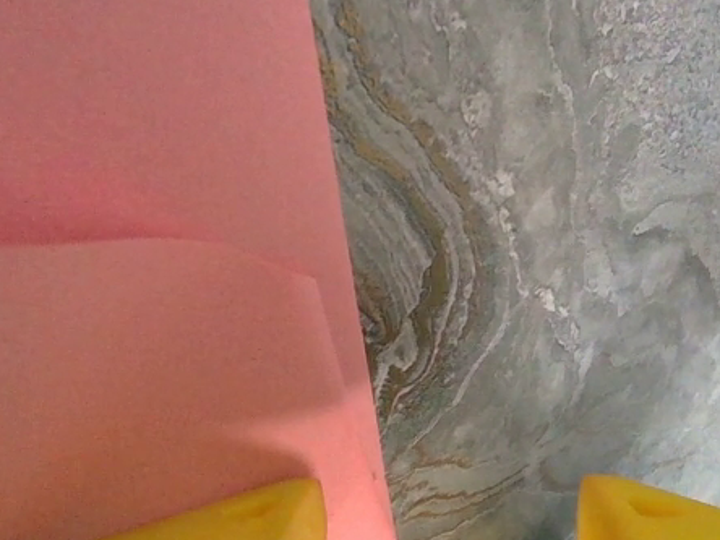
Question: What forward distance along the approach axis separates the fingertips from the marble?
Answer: 6.4 centimeters.

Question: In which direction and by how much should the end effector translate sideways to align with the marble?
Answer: Right: 3.9 centimeters.

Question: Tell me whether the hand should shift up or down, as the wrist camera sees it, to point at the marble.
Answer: Up.

